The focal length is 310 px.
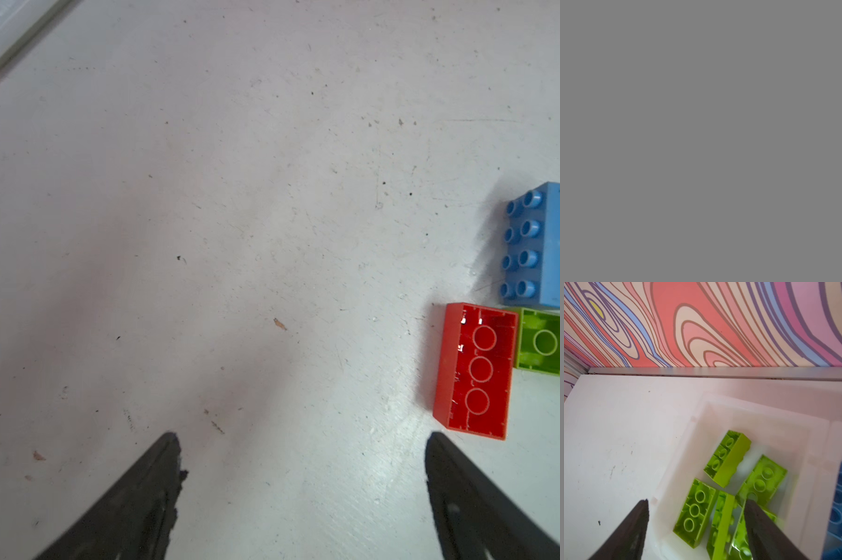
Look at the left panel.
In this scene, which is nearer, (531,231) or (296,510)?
(531,231)

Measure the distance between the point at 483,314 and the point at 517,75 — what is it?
0.15m

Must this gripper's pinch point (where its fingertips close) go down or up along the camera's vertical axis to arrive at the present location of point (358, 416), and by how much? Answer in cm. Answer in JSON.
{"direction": "down", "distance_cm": 2.8}

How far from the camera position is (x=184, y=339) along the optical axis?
0.20 meters

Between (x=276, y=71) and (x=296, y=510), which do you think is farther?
(x=276, y=71)

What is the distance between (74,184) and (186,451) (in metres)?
0.18

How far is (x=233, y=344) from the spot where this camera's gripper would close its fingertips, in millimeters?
110

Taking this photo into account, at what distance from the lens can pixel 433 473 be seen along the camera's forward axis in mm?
85

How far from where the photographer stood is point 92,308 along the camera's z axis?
0.21m

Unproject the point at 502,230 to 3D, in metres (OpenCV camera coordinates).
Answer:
(0.142, -0.030, 0.188)

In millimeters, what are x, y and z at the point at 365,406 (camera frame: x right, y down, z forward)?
(53, 71, 188)

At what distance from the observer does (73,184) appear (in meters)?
0.22

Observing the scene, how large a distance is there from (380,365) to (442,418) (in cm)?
4.2

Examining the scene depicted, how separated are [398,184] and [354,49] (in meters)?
0.09

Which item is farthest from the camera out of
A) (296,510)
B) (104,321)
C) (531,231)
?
(104,321)

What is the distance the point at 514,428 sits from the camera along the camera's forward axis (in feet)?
0.59

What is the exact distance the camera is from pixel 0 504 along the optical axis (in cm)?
20.4

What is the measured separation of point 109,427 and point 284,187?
0.581 ft

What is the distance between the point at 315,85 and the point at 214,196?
0.322 ft

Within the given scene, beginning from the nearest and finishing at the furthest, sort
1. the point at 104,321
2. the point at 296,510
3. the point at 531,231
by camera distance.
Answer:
the point at 531,231 < the point at 296,510 < the point at 104,321

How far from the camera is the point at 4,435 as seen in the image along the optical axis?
0.21 m

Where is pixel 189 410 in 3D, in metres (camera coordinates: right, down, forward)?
(-0.054, 0.074, 0.198)

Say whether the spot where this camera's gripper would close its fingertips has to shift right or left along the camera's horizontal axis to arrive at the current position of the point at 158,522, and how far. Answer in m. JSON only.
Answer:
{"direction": "left", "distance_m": 0.038}

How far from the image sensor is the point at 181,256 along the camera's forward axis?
0.21m

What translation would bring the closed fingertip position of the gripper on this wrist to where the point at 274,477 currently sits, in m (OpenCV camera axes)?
(-0.009, 0.061, 0.095)

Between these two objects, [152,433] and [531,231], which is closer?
[531,231]

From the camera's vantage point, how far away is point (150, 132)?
216 millimetres
